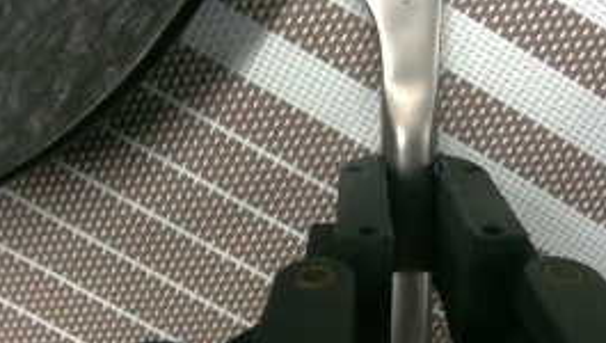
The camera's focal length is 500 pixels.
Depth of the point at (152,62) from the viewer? 0.11 meters
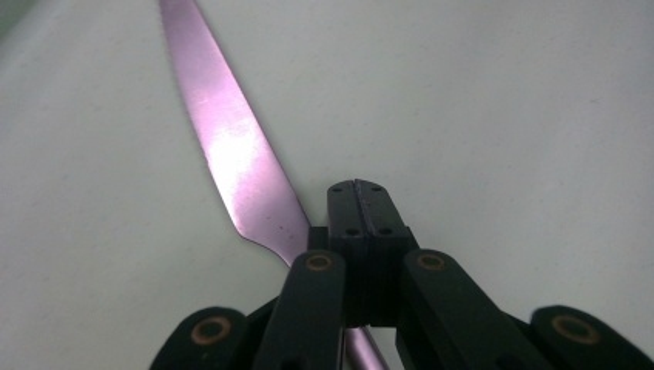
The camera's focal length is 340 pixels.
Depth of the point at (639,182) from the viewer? 0.15 meters
